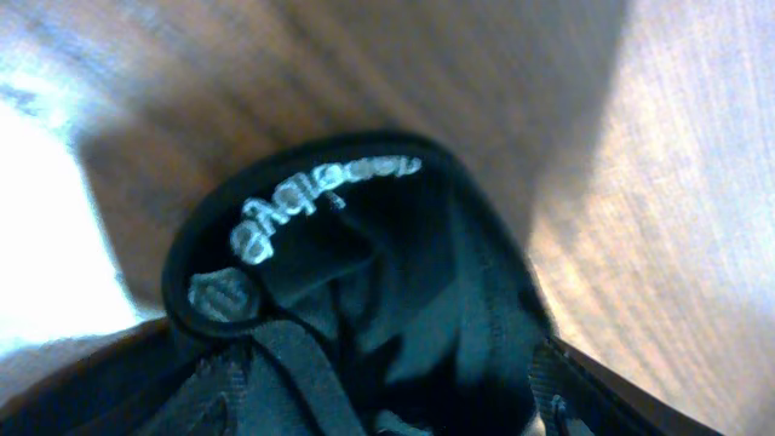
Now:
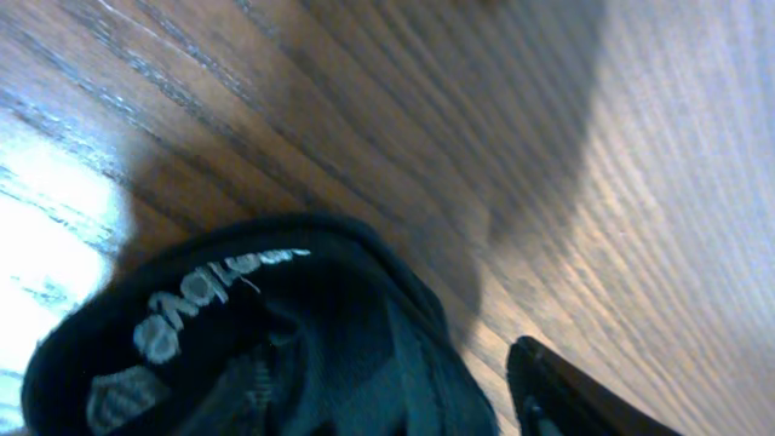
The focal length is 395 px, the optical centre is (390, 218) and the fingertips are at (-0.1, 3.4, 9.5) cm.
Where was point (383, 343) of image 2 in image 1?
[444, 269]
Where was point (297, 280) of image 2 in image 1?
[377, 198]
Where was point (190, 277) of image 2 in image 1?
[282, 187]
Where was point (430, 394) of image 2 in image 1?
[486, 316]
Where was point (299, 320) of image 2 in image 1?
[377, 239]
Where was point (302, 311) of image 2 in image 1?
[380, 230]
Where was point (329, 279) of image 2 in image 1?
[407, 199]
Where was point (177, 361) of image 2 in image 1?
[267, 264]
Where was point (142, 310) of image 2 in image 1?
[236, 215]
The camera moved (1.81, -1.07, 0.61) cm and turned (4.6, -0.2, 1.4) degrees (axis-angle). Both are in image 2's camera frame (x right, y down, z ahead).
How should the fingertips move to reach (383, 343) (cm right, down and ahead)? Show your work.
Match in image 1: (444, 269)
Lens distortion: small
Corrected for the turn = (444, 269) rotated by (-4.6, 0.2, -1.4) degrees = (448, 300)
Disparity in x = 448 − 383 = 65 px
Pixels from centre = 448 − 390 = 58 px
Depth = (focal length × move right − pixels from centre × move ahead) / disparity = (395 × 1.81 − 58 × 0.61) / 65 = (714.95 − 35.38) / 65 = 679.57 / 65 = 10.5 cm
Right of the camera = (x − centre x) × depth / focal length = (383 − 390) × 10.5 / 395 = -0.2 cm
Down from the camera = (y − centre y) × depth / focal length = (343 − 218) × 10.5 / 395 = 3.3 cm
Offset = (right, down, depth) − fingertips = (-0.2, 3.3, 10.5) − (-0.1, 3.4, 9.5) = (-0.1, -0.1, 1.0) cm
Between the fingers? maybe
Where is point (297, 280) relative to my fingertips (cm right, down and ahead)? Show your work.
Match in image 1: (377, 198)
Lens distortion: small
Corrected for the turn = (377, 198) rotated by (-4.6, 0.2, -1.4) degrees = (378, 230)
Disparity in x = 378 − 297 = 81 px
Pixels from centre = 378 − 390 = -12 px
Depth = (focal length × move right − pixels from centre × move ahead) / disparity = (395 × 1.81 − (-12) × 0.61) / 81 = (714.95 − (-7.32)) / 81 = 722.27 / 81 = 8.9 cm
Right of the camera = (x − centre x) × depth / focal length = (297 − 390) × 8.9 / 395 = -2.1 cm
Down from the camera = (y − centre y) × depth / focal length = (280 − 218) × 8.9 / 395 = 1.4 cm
Offset = (right, down, depth) − fingertips = (-2.1, 1.4, 8.9) − (-0.1, 3.4, 9.5) = (-2.0, -2.0, -0.6) cm
Between the fingers? no
